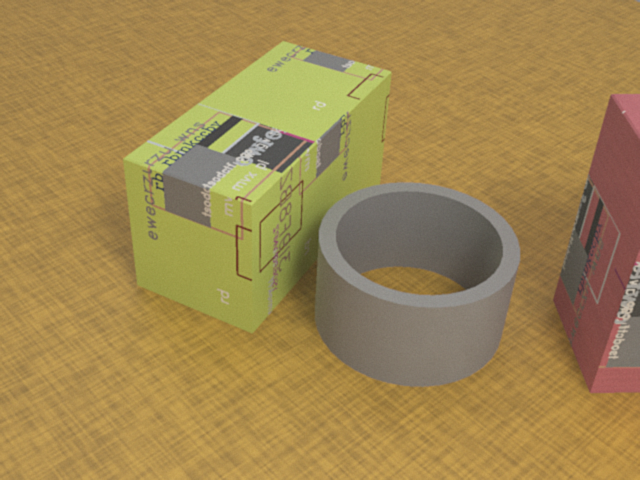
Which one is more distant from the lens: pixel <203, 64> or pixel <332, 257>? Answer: pixel <203, 64>
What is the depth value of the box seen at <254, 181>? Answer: about 377 millimetres
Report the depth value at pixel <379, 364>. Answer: about 386 millimetres
